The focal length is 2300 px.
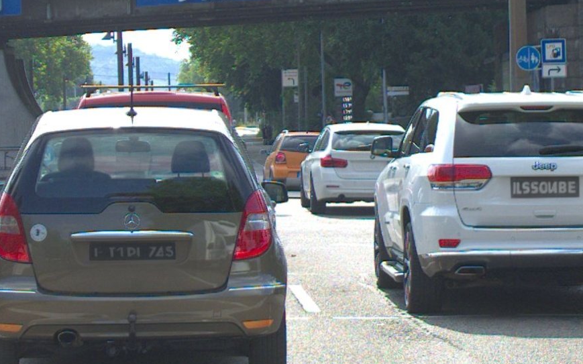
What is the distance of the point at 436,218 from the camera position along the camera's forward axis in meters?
18.3

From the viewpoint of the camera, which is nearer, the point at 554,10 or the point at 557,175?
the point at 557,175

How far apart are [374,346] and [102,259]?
91.4 inches

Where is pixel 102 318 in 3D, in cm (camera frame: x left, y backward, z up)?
(107, -1299, -77)

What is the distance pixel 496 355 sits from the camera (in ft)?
46.3

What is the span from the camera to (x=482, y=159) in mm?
17840

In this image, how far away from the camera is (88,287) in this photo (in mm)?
13008

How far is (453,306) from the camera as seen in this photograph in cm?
1784

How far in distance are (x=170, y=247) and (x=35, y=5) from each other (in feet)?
208

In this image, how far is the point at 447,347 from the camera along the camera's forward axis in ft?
48.1

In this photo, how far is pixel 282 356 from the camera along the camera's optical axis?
13.2 meters

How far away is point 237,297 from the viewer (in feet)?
42.6

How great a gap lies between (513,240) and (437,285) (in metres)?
0.94

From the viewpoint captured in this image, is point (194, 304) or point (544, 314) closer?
point (194, 304)

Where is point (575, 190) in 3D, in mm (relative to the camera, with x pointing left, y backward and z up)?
(-2191, -17897, -63)

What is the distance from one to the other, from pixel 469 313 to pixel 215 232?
4.53 m

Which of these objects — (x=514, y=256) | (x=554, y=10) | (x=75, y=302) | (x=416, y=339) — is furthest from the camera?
(x=554, y=10)

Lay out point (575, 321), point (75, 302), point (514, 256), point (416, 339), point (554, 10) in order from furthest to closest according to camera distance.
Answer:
point (554, 10), point (514, 256), point (575, 321), point (416, 339), point (75, 302)

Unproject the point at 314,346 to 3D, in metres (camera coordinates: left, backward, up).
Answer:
(-0.15, -14.65, -1.04)

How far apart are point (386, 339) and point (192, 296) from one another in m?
2.48

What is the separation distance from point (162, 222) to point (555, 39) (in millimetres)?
45554

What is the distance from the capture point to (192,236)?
42.5ft

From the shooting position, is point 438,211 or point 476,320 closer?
point 476,320
